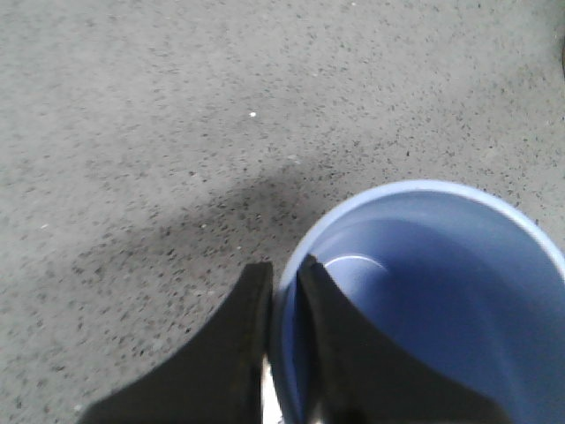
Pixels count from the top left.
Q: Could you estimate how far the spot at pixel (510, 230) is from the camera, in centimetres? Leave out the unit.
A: 11.8
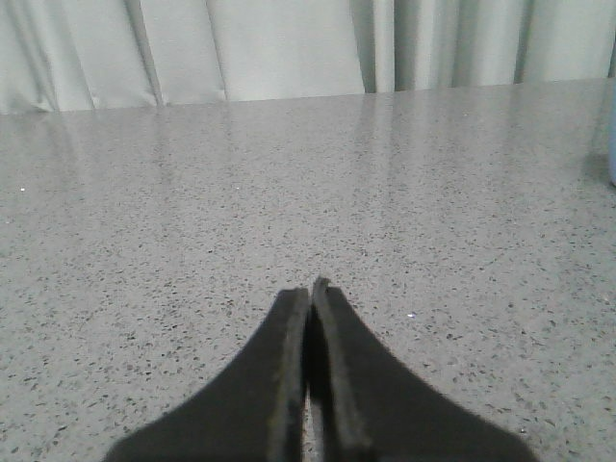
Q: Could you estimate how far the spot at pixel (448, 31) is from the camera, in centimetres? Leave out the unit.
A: 66.6
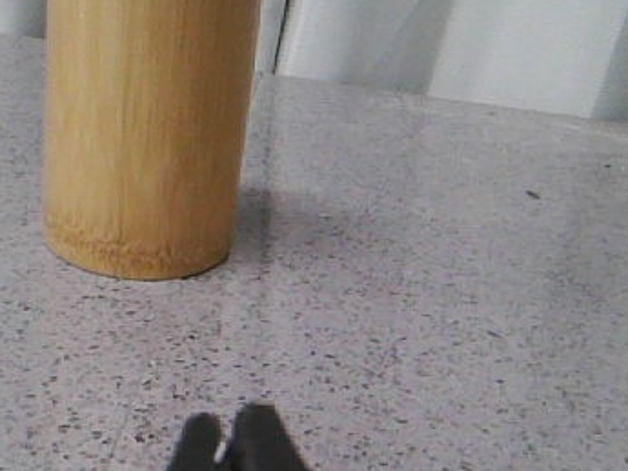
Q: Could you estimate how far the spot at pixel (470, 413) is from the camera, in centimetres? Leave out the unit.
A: 29.7
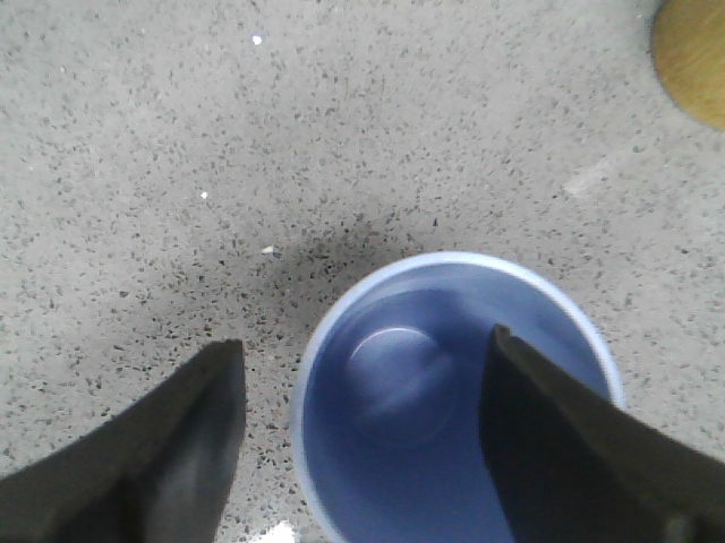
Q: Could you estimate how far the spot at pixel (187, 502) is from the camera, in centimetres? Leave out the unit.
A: 8.6
